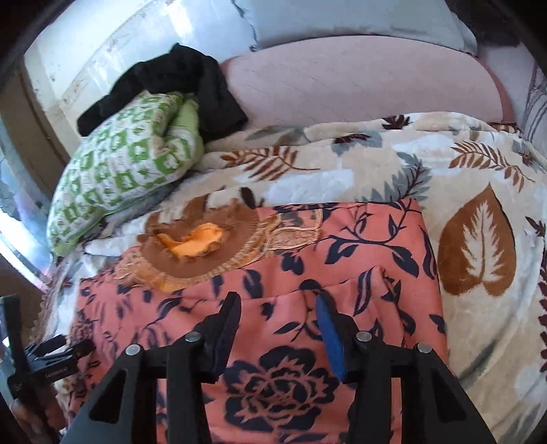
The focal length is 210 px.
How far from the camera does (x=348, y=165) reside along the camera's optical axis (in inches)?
10.05

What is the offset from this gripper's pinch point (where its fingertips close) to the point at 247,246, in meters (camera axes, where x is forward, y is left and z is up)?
(0.082, 0.032, 0.031)

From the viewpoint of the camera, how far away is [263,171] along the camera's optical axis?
305mm

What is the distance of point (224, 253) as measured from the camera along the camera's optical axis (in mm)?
213

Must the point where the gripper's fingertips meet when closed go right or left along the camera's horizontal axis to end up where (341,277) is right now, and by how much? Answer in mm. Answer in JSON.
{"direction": "right", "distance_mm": 48}

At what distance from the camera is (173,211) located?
0.277 m

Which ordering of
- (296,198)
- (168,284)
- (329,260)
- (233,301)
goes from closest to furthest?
(233,301)
(329,260)
(168,284)
(296,198)

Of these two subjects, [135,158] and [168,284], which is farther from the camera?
[135,158]

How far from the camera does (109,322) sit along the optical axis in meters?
0.172

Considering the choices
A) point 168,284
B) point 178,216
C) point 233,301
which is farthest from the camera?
point 178,216

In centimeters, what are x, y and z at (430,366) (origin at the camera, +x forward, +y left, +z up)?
(4.9, -5.4, -4.4)

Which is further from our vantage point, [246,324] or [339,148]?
[339,148]

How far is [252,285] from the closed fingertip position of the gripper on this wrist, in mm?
45

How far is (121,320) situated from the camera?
0.172m

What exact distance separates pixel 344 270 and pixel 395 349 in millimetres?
98

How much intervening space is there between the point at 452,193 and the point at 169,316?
13.16 inches

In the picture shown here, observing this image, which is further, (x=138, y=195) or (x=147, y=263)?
(x=138, y=195)

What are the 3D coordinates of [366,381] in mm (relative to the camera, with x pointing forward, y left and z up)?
(49, -27, -42)

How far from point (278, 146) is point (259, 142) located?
1.39 inches

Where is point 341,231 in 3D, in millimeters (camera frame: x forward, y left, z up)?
(186, -58, 9)

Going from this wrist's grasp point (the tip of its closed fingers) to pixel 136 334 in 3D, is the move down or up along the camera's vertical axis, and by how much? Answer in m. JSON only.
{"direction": "down", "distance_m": 0.056}

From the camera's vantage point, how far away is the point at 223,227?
23.2 cm

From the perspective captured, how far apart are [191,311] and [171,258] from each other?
91mm

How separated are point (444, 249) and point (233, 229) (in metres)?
0.223

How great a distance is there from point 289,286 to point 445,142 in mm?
338

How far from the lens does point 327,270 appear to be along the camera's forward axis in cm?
16.5

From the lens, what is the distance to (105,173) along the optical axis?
261 millimetres
